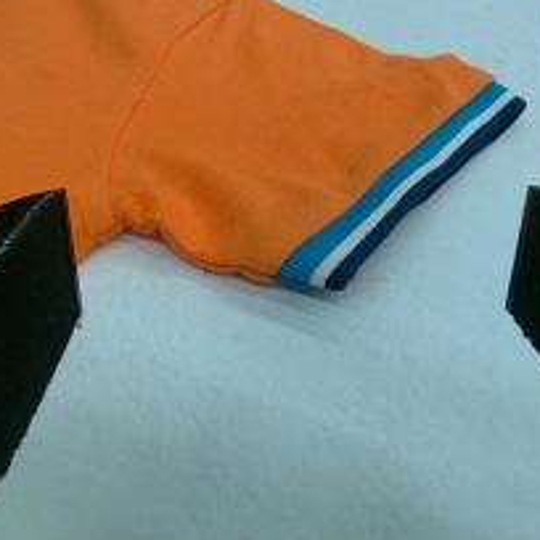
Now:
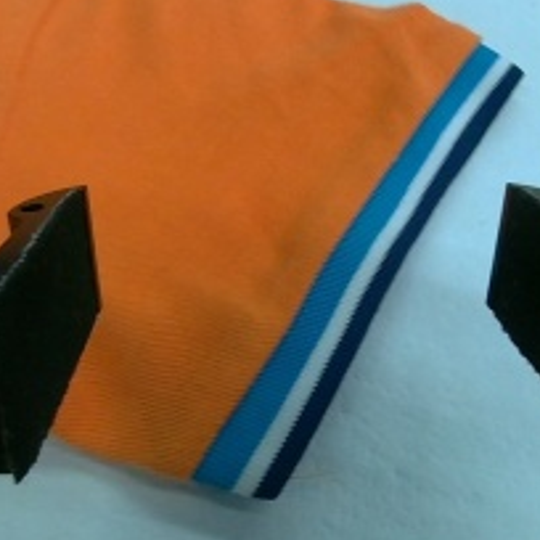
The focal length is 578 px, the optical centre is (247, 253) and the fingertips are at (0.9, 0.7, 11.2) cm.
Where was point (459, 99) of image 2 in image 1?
[480, 108]
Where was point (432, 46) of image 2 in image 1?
[461, 77]
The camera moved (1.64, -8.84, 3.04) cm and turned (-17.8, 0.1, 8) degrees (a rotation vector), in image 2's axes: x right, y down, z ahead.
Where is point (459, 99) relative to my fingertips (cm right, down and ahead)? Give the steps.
Same point in image 1: (480, 108)
Lens distortion: small
Corrected for the turn = (480, 108) rotated by (17.8, -0.1, -8) degrees = (475, -144)
Disparity in y = -144 - 99 = -243 px
Pixels from centre = -144 - 253 = -397 px
Depth = (focal length * move down - pixels from centre * move ahead) / disparity = (578 * (-8.84) - (-397) * 3.04) / (-243) = (-5109.52 - (-1206.88)) / (-243) = -3902.64 / (-243) = 16.1 cm
Right of the camera = (x - centre x) * depth / focal length = (459 - 247) * 16.1 / 578 = 5.9 cm
Down from the camera = (y - centre y) * depth / focal length = (99 - 253) * 16.1 / 578 = -4.3 cm
From the fingertips = (right, down, depth) - fingertips = (5.9, -4.3, 16.1) - (0.9, 0.7, 11.2) = (5.0, -5.0, 4.9) cm
Is that point where the fingertips would close? no
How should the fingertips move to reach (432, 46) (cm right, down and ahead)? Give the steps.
Same point in image 1: (461, 77)
Lens distortion: small
Corrected for the turn = (461, 77) rotated by (17.8, -0.1, -8) degrees = (452, -183)
Disparity in y = -183 - 46 = -229 px
Pixels from centre = -183 - 253 = -436 px
Depth = (focal length * move down - pixels from centre * move ahead) / disparity = (578 * (-8.84) - (-436) * 3.04) / (-229) = (-5109.52 - (-1325.44)) / (-229) = -3784.08 / (-229) = 16.5 cm
Right of the camera = (x - centre x) * depth / focal length = (432 - 247) * 16.5 / 578 = 5.3 cm
Down from the camera = (y - centre y) * depth / focal length = (46 - 253) * 16.5 / 578 = -5.9 cm
From the fingertips = (right, down, depth) - fingertips = (5.3, -5.9, 16.5) - (0.9, 0.7, 11.2) = (4.4, -6.6, 5.3) cm
Is that point where the fingertips would close? no
